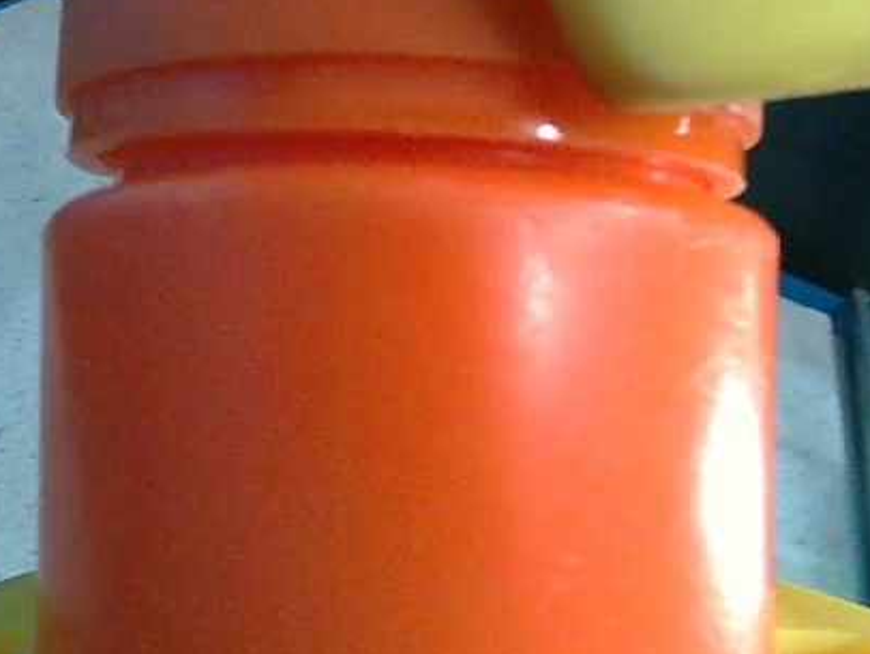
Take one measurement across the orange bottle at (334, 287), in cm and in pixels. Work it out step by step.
Physical size ≈ 4.7 cm
Opposite edges: (48, 285), (774, 291)
Apparent size = sqrt((774 - 48)^2 + (291 - 285)^2) = 726 px
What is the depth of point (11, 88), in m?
0.604
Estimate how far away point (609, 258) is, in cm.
4.7
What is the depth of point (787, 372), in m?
0.562
